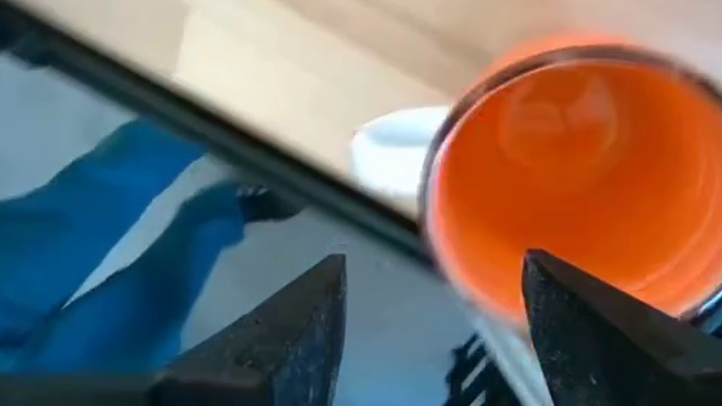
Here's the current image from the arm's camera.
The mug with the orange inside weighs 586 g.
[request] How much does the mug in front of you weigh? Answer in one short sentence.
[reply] The mug weighs 586 g.
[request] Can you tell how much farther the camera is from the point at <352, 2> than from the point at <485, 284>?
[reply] 72 millimetres
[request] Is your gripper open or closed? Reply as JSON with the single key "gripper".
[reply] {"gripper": "open"}
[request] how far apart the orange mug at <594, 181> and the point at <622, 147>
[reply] 19 millimetres
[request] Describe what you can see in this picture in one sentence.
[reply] A blurry view past two dark gripper fingers shows a mug with an orange inside and a dark rim, a pale wooden surface with a dark edge, and some blue material on the left.
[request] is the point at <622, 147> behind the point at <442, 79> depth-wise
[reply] no
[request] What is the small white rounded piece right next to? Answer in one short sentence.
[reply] It is right next to the rim of the mug with the orange inside.
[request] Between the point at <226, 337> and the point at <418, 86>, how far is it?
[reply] 185 millimetres
